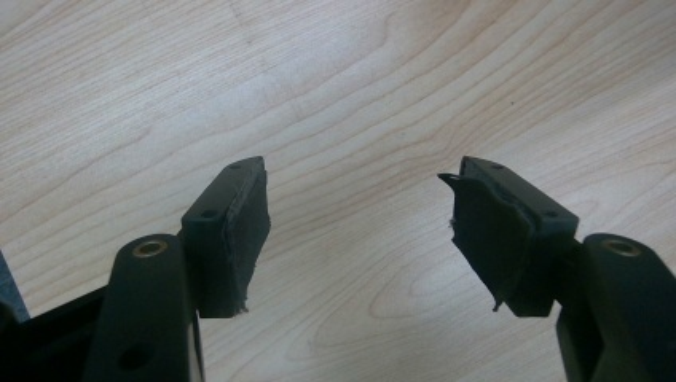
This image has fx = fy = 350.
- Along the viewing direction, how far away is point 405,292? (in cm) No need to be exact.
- about 17 centimetres
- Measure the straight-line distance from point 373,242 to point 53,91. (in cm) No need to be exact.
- about 18 centimetres
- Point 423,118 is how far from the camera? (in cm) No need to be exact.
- about 17 centimetres
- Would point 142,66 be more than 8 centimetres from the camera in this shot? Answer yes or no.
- yes
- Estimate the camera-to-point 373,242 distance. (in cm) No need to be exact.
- about 17 centimetres
